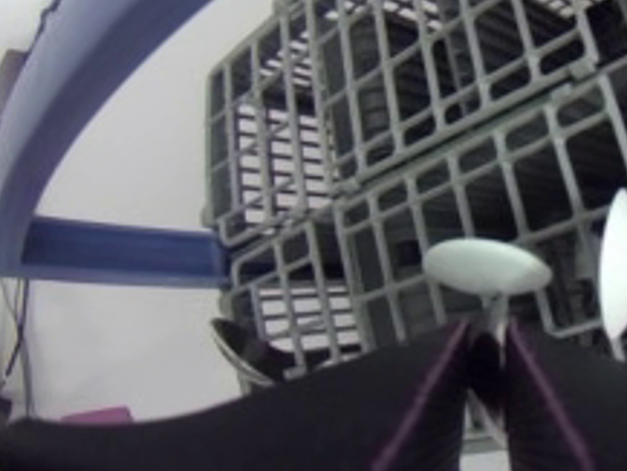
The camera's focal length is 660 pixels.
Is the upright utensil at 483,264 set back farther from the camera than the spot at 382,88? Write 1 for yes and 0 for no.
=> 0
